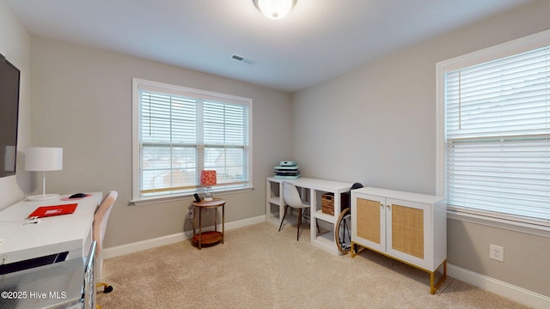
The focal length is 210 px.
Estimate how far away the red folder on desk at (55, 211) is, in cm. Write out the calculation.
Opposite edges: (30, 213), (76, 208)
True size: about 34.1 cm
Size in pixels = sqrt((76 - 30)^2 + (213 - 208)^2) = 46 px
Depth = focal length * true size / size in pixels = 210 * 34.1 / 46 = 155.7 cm
